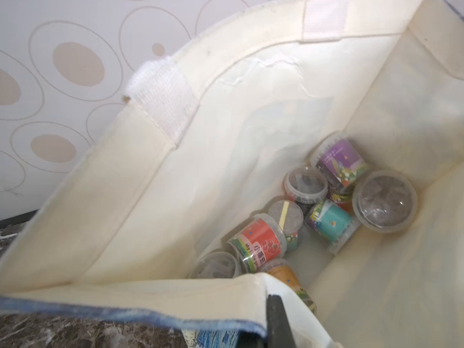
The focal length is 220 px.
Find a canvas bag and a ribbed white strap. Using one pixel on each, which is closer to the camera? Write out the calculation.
Canvas bag: at (452, 108), depth ≈ 21.8 cm
Ribbed white strap: at (158, 87), depth ≈ 11.7 cm
Comparison: 11.7 < 21.8
Answer: ribbed white strap
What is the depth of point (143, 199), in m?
0.132
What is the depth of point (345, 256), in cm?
32.8
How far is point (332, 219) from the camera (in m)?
0.319
